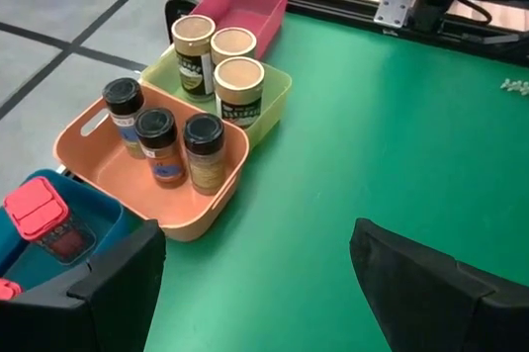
Measure longest side of the pink-lidded box near 49,226. 10.0 cm
Depth estimate for the pink-lidded box near 49,226, please. 31.2 cm
